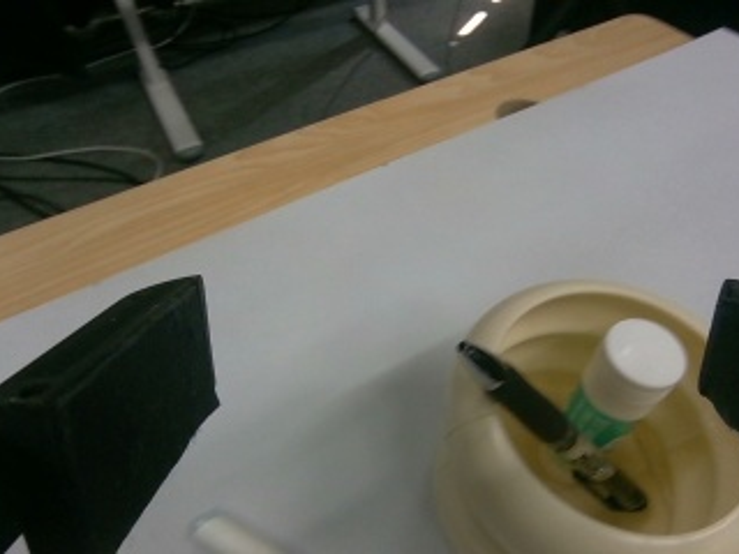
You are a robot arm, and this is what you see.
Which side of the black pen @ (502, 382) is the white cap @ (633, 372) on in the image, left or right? right
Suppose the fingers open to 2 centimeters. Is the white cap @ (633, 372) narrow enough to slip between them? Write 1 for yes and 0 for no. 0
